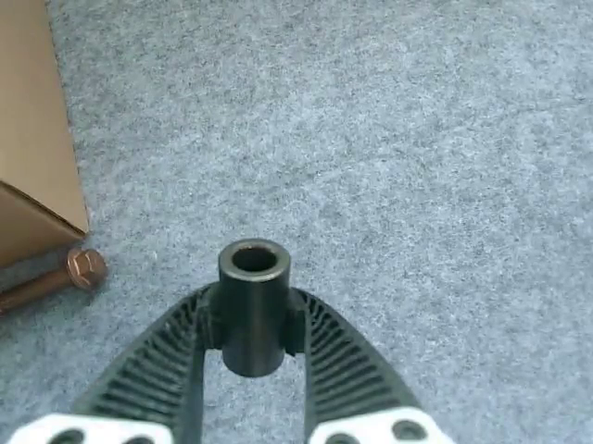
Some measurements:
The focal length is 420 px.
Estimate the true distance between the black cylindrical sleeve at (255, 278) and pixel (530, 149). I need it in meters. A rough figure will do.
Roughly 0.17m
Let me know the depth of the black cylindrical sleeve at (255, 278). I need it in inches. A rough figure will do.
Roughly 4in
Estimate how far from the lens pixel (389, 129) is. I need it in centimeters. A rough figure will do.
Roughly 22cm
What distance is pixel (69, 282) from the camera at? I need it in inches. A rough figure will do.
Roughly 8in
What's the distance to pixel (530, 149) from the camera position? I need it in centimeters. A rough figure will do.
Roughly 21cm
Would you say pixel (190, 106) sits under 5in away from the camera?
No
